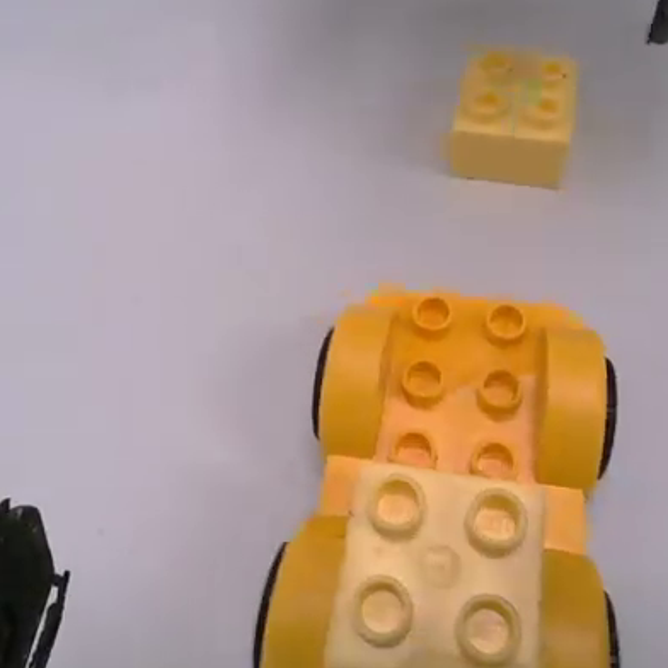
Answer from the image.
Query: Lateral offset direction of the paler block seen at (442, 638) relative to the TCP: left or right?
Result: right
